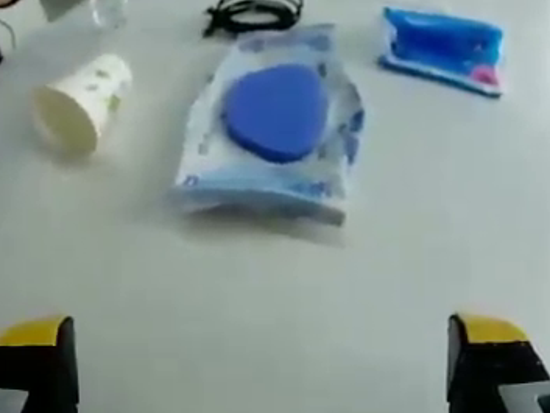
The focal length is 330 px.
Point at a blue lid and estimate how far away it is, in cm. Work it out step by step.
Pixel: (275, 114)
Edges: (227, 128), (328, 102)
Size in the image = √((328 - 227)² + (128 - 102)²) = 104 px
Actual size ≈ 8.0 cm
Depth = focal length × actual size / size in the image = 330 × 8.0 / 104 = 25.4 cm
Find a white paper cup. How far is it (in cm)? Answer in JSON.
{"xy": [74, 106], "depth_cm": 21.5}
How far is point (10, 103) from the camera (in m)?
0.349
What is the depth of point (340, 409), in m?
0.124
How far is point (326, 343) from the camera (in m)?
0.147
